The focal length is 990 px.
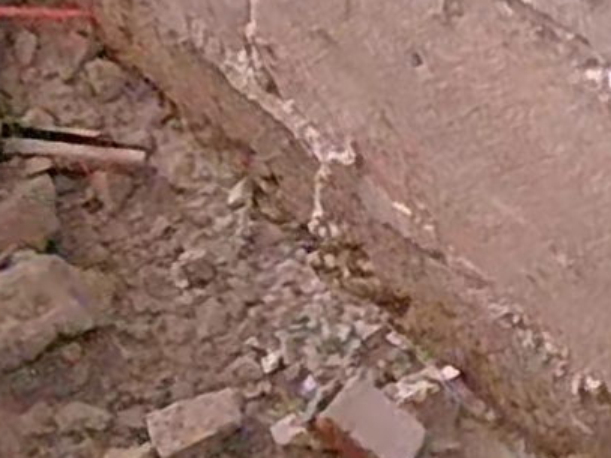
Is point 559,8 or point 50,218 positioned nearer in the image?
point 559,8

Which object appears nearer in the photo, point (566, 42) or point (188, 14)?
point (566, 42)

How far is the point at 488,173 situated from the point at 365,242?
0.570 feet

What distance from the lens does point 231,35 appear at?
0.630 metres

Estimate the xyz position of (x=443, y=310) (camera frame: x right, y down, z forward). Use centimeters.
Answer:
(9.0, 5.3, 65.0)

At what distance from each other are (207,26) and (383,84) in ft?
0.530

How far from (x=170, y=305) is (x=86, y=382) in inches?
3.32

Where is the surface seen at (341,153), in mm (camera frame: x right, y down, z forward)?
(22, -46, 616)

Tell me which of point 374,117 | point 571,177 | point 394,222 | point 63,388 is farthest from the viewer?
point 63,388

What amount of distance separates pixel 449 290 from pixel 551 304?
3.54 inches

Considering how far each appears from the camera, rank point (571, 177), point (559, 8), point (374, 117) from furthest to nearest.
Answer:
point (374, 117)
point (571, 177)
point (559, 8)

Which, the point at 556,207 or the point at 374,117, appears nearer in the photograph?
the point at 556,207

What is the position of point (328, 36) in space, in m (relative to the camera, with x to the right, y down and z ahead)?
(0.012, -0.105, 0.548)

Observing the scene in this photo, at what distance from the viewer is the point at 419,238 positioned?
1.986ft

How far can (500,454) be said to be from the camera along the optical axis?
27.39 inches

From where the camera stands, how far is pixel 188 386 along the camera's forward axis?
715 millimetres

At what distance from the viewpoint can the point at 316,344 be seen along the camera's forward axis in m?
0.729

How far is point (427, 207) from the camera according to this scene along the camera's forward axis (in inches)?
22.82

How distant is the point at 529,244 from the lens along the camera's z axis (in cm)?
52.5

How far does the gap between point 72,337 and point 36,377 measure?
0.127 ft

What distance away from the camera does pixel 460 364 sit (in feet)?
2.279

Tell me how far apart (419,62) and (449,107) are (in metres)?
0.027

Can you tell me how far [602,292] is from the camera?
503 mm
